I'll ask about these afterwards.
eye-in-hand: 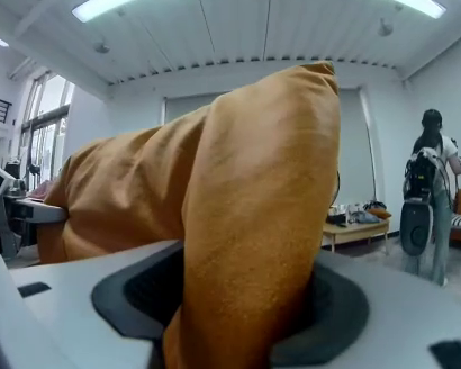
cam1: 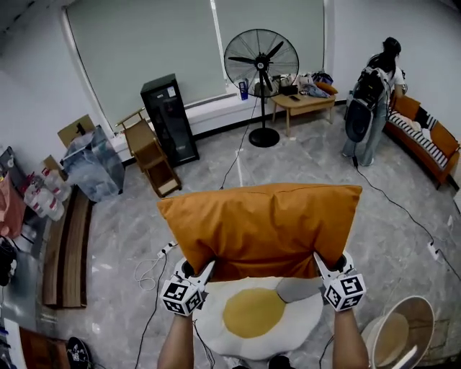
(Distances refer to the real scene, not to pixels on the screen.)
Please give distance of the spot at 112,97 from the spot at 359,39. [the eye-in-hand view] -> approx. 14.2 ft
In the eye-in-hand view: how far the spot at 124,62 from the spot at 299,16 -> approx. 8.4 ft
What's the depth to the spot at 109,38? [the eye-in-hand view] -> approx. 4.7 ft
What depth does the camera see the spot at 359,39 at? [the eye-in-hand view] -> approx. 5.0 ft
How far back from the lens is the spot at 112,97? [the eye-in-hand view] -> approx. 8.6 ft
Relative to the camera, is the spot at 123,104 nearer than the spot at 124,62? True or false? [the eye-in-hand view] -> false
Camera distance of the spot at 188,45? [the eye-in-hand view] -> approx. 6.0 ft
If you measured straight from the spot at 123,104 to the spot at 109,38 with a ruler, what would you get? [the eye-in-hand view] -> approx. 4.3 ft
